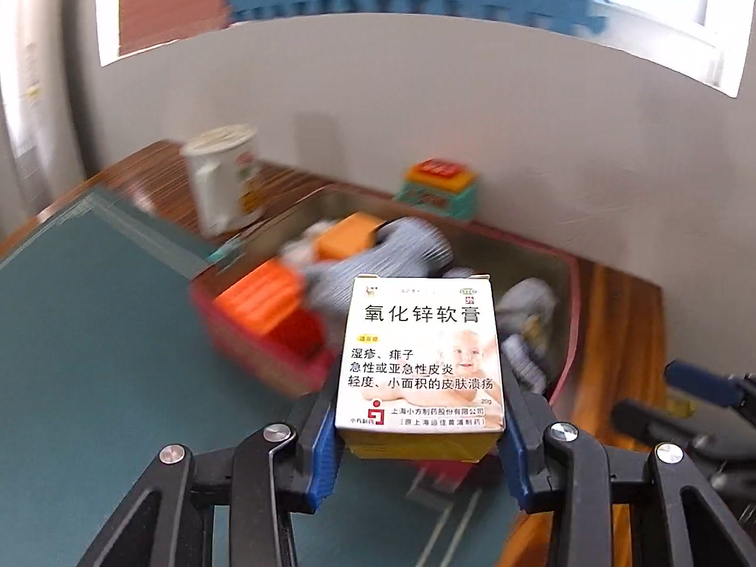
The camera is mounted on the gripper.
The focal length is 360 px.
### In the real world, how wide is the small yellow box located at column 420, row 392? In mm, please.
Best guess: 42mm.

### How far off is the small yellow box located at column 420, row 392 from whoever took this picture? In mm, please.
Close to 89mm.

